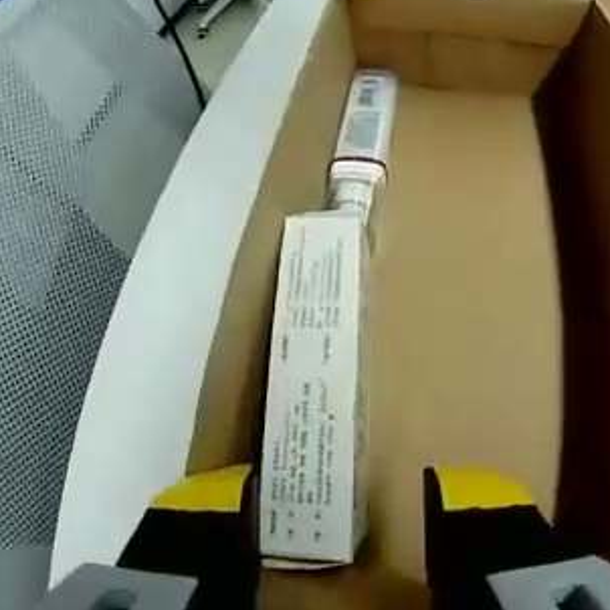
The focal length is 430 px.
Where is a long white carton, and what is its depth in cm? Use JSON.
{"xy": [312, 447], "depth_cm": 11.7}
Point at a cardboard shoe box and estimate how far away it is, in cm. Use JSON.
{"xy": [604, 326], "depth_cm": 16.6}
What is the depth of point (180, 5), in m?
1.711
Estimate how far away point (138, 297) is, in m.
0.221
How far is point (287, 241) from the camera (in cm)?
14.8
